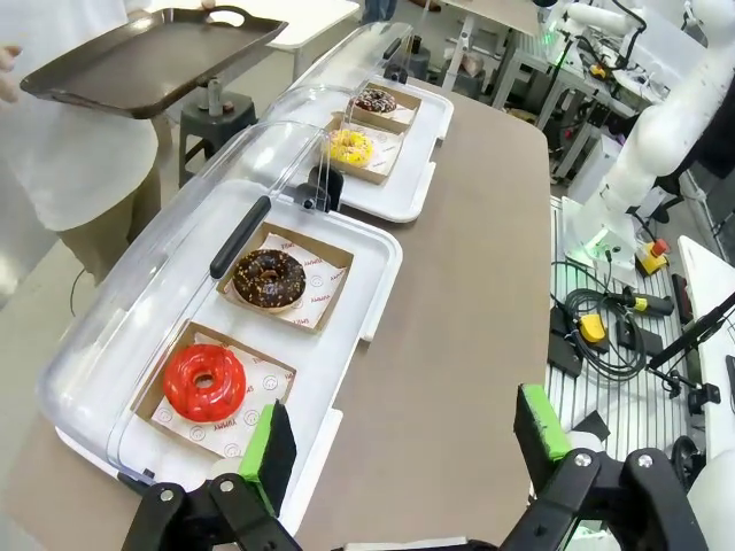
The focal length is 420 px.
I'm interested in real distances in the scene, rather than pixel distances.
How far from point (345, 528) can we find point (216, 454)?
0.159 metres

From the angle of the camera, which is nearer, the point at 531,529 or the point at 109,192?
the point at 531,529

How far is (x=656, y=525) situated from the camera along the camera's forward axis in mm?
68

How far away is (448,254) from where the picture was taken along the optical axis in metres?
0.646

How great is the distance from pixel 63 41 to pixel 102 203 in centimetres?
35.7

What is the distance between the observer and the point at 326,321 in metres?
0.519

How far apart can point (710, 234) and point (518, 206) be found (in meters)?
3.276

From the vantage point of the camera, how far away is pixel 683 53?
4.879 feet

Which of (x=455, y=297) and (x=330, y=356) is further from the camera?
(x=455, y=297)

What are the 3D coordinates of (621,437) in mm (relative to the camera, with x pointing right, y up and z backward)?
(499, -307, -666)

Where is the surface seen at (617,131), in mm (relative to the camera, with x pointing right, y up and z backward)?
(1536, 917, -2116)

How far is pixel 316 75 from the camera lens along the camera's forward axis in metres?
0.587

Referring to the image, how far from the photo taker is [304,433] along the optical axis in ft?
1.432

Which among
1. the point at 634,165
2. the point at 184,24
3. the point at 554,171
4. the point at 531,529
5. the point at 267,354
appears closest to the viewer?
the point at 531,529

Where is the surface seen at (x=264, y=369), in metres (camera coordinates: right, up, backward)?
(-0.120, -0.103, -0.470)

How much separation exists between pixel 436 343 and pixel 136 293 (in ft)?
1.237

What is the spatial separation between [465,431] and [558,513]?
0.436m

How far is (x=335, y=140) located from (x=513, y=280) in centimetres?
38.6

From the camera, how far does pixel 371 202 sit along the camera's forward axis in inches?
25.98

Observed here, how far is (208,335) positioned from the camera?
463 mm

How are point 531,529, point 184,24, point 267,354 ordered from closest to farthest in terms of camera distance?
point 531,529 < point 267,354 < point 184,24

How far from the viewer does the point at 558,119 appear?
2489mm

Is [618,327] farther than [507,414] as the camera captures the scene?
Yes
